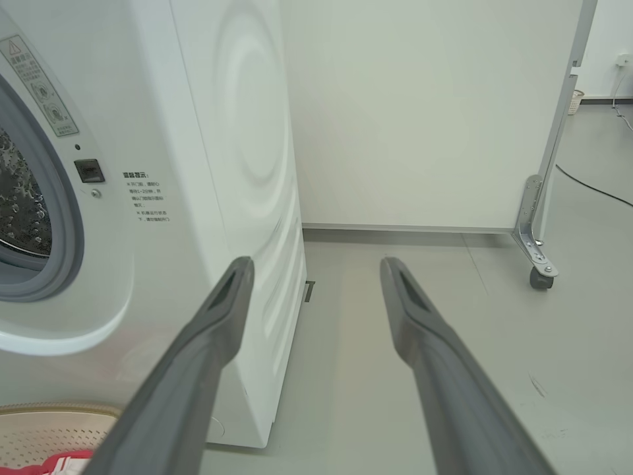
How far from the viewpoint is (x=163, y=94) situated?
0.23 metres

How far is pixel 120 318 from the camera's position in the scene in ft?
1.13

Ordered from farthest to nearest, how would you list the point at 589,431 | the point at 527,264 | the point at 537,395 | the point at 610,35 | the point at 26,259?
the point at 610,35 → the point at 527,264 → the point at 537,395 → the point at 589,431 → the point at 26,259

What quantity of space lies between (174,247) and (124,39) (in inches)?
6.24

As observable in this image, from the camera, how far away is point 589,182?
1.33 m

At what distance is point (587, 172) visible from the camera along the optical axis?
55.93 inches

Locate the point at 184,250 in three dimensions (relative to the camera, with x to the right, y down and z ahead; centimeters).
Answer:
(-12.0, 1.1, 28.6)

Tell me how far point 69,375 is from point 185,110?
15.94 inches

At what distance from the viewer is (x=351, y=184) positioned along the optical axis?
88.8 cm

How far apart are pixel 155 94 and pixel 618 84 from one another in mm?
3597

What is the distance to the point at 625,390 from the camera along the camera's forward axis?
542 mm

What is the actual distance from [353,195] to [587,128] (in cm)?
195.7

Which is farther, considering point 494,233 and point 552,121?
point 494,233

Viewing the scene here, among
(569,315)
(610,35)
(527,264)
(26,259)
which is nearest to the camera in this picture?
(26,259)

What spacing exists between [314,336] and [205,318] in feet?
2.13

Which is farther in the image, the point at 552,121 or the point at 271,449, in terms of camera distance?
the point at 552,121

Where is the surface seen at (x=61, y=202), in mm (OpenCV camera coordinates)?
(-243, -33, 293)

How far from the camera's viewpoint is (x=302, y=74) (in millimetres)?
769

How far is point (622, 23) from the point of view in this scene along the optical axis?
2393mm

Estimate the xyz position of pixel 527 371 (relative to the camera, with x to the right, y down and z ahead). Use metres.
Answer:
(0.398, 0.252, 0.592)

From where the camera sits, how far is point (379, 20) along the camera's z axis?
27.57 inches

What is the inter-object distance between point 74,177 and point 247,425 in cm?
38.0

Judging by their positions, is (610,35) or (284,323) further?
(610,35)
